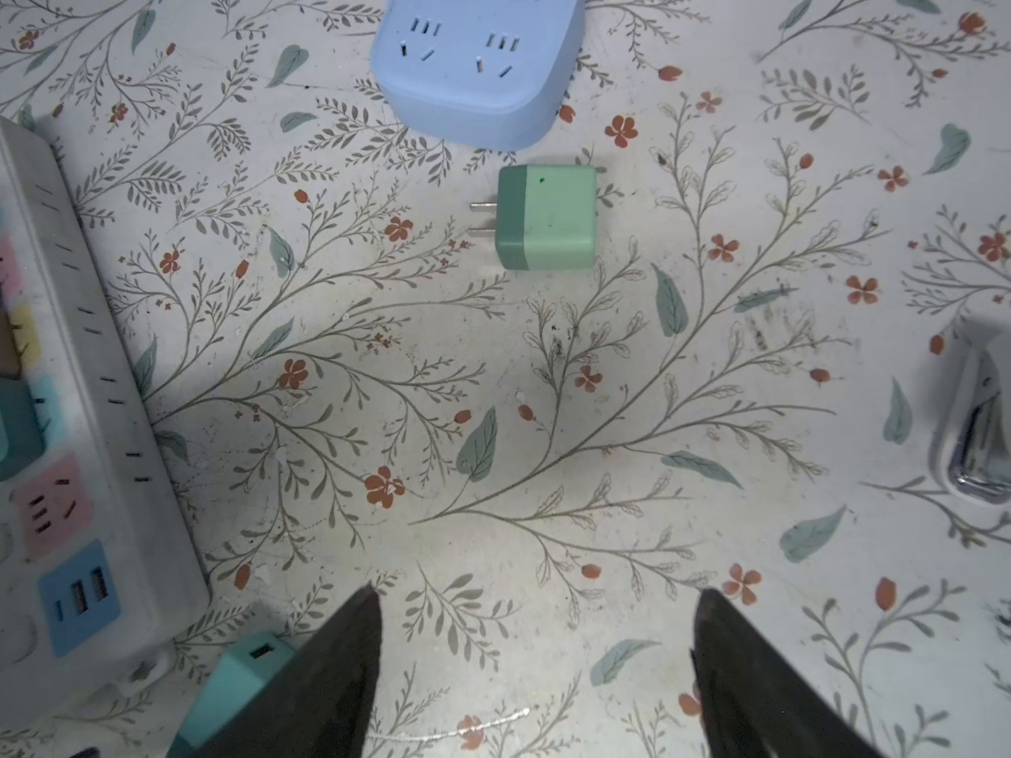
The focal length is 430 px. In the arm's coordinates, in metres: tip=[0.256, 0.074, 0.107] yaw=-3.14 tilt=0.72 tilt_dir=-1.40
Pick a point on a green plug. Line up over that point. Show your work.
Green plug: pixel (548, 216)
Going straight down, the gripper lands at: (565, 545)
Offset right in the picture ≈ -0.003 m
Offset up in the picture ≈ 0.134 m
Picture right, in the arm's axes = (cos(yaw), sin(yaw)) = (cos(-3.14), sin(-3.14)) = (-1.000, -0.002)
Picture up, in the arm's axes = (-sin(yaw), cos(yaw)) = (0.002, -1.000)
Move = offset right · picture right + offset up · picture up = -0.003 · (-1.000, -0.002) + 0.134 · (0.002, -1.000) = (0.003, -0.134) m
New position = tip + move = (0.256, 0.074) + (0.003, -0.134) = (0.259, -0.060) m
Length of the move = √(0.003² + (-0.134)²) = 0.134 m
Lined up before the move (within 0.02 m)? 0.134 ≥ 0.02, so no
